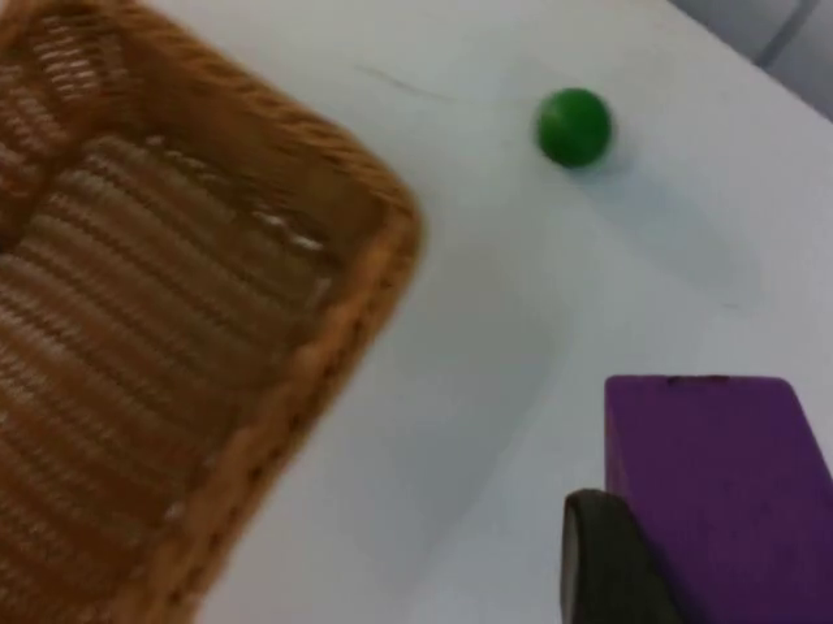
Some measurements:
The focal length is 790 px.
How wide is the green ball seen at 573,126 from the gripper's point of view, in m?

About 0.041 meters.

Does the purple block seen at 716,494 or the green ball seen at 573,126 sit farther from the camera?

The green ball.

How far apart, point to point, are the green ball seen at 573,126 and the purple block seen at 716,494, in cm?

About 36.4 centimeters.

